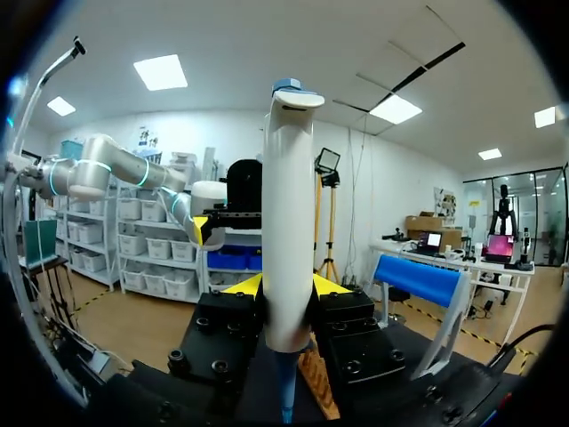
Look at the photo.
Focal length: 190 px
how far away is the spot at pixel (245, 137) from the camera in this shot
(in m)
2.448

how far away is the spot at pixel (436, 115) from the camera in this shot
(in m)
1.846

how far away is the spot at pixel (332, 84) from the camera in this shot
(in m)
1.800

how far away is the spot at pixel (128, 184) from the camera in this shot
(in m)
1.595

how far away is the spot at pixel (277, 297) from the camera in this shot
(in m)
0.075

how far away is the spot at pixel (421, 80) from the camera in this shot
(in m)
1.302

